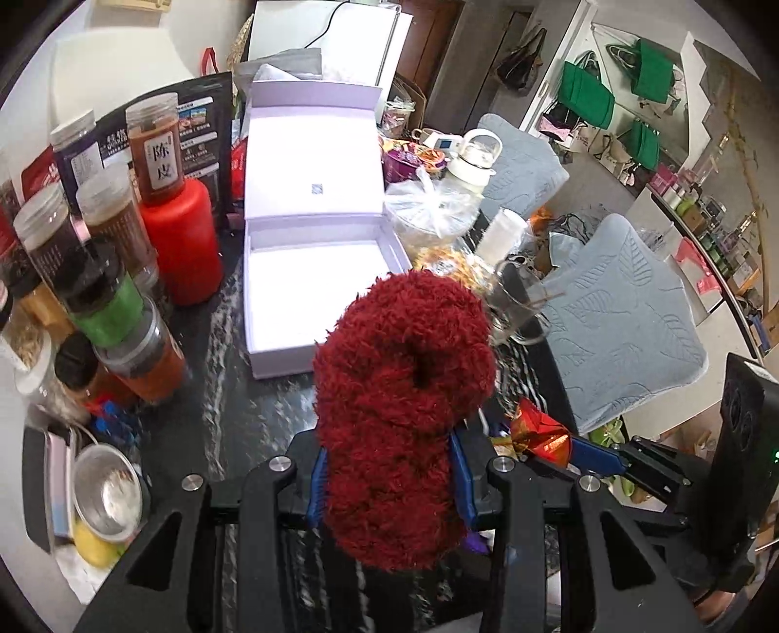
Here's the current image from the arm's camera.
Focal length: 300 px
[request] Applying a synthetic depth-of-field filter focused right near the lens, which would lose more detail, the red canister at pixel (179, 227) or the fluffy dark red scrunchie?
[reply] the red canister
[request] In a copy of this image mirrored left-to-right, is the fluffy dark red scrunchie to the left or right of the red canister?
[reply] left
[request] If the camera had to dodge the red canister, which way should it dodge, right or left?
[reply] right
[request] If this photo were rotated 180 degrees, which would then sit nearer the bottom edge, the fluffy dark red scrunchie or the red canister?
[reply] the red canister
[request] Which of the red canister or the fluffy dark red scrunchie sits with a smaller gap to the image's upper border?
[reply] the red canister
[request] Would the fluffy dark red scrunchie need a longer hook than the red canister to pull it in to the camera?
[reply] no
